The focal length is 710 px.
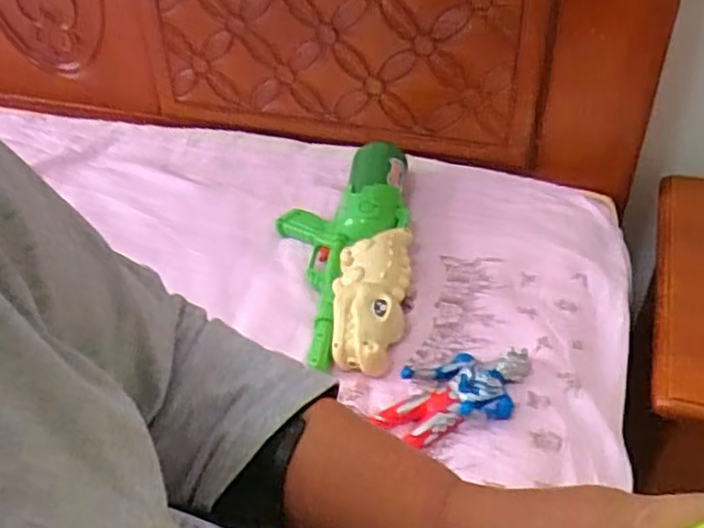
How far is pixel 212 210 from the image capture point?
37.25 inches

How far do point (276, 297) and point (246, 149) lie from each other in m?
0.312

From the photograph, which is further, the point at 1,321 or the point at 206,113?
the point at 206,113

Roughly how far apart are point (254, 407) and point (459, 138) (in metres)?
0.734

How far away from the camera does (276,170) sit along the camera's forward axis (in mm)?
1011

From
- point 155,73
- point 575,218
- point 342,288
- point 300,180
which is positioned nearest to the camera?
point 342,288

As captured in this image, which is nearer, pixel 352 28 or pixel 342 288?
pixel 342 288

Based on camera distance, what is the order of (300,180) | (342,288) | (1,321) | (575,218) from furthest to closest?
(300,180) > (575,218) > (342,288) > (1,321)

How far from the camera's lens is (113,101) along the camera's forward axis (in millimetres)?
1140

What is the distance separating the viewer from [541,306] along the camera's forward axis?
797 millimetres

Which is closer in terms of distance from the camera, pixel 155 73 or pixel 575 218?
pixel 575 218

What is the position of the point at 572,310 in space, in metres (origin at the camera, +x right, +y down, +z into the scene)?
(0.249, 0.053, 0.798)

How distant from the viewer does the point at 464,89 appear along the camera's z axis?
940mm

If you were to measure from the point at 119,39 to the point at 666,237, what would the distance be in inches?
32.67

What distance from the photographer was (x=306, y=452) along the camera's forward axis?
335 millimetres

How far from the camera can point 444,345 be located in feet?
2.486

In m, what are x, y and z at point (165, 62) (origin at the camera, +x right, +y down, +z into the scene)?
(-0.281, -0.303, 1.064)

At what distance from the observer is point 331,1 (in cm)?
92.1

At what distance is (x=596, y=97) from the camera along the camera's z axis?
3.106ft

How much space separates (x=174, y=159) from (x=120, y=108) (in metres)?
0.182

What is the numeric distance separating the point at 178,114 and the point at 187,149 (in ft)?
0.324

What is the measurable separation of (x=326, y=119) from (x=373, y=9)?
0.626ft

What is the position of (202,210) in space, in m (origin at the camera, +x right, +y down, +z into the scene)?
(-0.202, -0.072, 0.951)
